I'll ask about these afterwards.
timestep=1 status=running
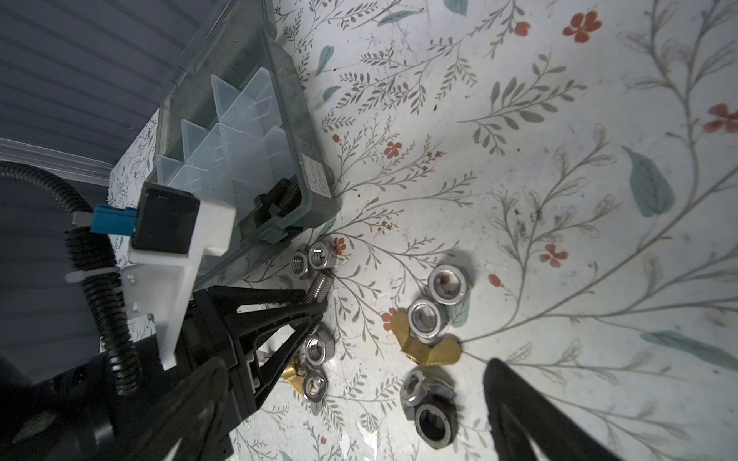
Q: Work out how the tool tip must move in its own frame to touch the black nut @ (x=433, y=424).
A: 50 millimeters to the right; 88 millimeters down; 28 millimeters forward
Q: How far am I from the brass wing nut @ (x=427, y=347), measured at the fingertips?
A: approximately 91 millimeters
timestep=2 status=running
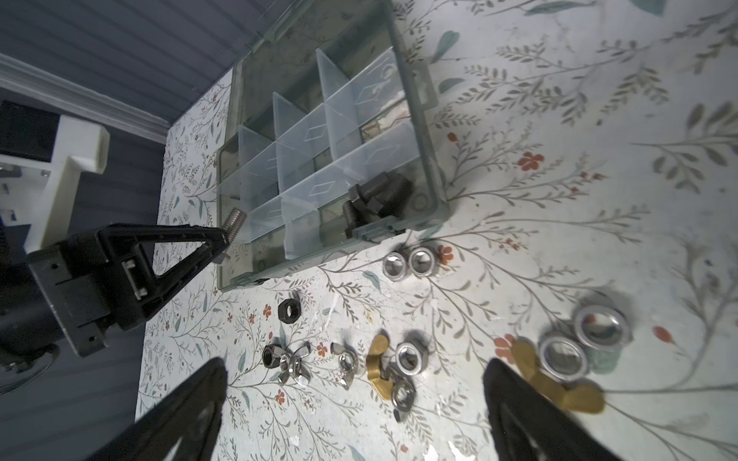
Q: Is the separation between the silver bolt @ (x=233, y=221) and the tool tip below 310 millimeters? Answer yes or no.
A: yes
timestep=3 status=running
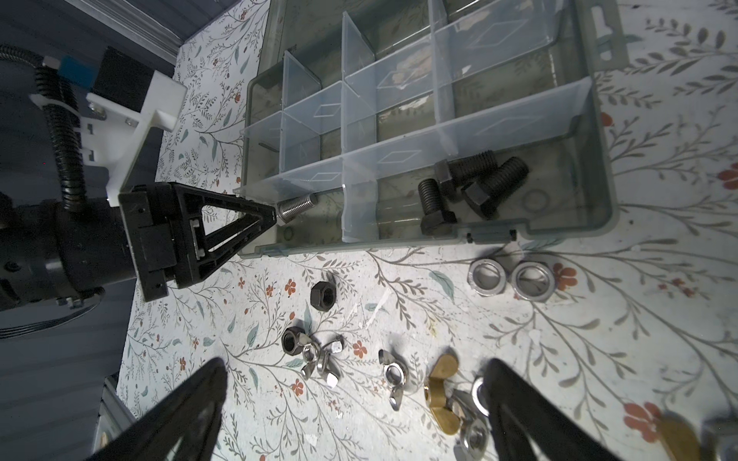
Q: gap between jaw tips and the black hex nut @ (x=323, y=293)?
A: approximately 150 millimeters
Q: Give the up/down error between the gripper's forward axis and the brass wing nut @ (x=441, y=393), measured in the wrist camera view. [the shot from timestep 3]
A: 93 millimeters down
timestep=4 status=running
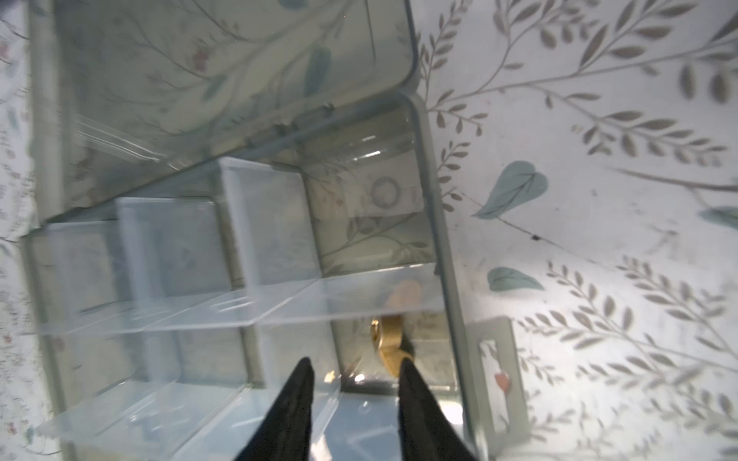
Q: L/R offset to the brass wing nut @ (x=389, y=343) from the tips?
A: 19 millimeters to the right
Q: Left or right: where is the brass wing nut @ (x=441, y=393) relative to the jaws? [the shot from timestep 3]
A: right
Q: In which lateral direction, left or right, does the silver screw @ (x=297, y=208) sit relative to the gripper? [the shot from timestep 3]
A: left
